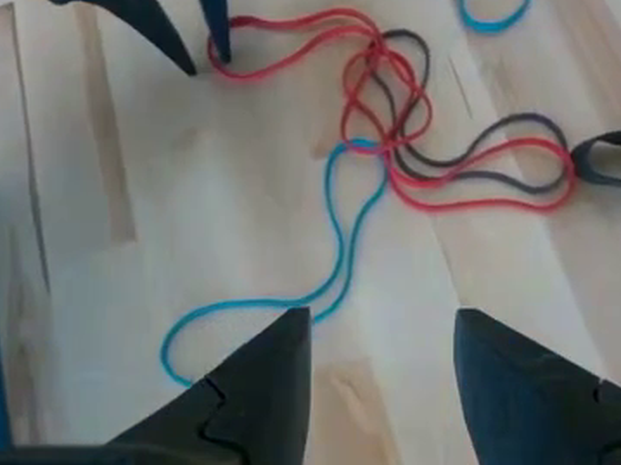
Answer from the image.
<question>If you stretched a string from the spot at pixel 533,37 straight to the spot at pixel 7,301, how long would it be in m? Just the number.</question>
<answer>0.278</answer>
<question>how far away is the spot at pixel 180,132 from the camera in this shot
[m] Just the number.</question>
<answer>0.275</answer>
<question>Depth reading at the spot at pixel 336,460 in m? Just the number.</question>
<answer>0.223</answer>
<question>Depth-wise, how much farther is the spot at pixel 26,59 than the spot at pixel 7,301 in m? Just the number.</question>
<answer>0.039</answer>
